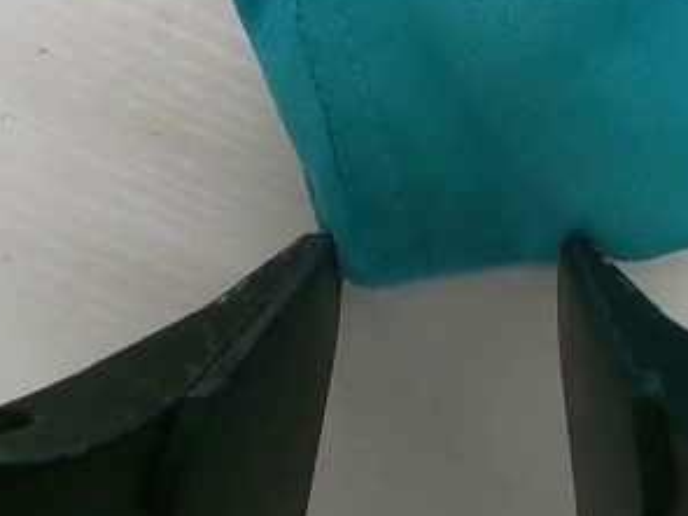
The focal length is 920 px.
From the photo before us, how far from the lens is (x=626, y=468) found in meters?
0.095

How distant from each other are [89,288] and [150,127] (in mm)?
31

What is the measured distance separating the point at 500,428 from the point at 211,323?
0.071 metres

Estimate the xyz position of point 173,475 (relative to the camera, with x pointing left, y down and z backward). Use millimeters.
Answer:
(14, 19, -85)

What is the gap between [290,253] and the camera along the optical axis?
145 mm

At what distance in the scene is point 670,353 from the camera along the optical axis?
96 millimetres

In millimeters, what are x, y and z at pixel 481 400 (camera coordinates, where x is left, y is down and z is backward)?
(-25, 25, -164)

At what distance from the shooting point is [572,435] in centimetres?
14.9

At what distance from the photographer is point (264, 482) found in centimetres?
11.7

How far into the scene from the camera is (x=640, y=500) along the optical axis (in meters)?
0.086

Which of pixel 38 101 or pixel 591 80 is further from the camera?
pixel 38 101

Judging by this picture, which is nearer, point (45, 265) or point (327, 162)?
point (327, 162)

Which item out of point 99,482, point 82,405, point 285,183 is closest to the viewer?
point 99,482

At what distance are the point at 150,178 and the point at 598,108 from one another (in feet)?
0.244

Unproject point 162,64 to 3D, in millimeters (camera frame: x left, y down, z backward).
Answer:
(29, -31, -150)

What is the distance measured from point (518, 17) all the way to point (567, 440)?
7.3 cm

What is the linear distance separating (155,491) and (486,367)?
0.296ft

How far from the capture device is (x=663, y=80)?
13.2cm

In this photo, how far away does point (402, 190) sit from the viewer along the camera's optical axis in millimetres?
144

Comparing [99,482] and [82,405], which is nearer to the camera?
[99,482]

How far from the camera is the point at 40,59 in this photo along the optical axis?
0.501ft

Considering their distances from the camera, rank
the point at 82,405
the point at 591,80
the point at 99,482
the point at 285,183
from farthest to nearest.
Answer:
the point at 285,183, the point at 591,80, the point at 82,405, the point at 99,482

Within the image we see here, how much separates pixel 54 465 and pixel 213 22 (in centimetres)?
9.7
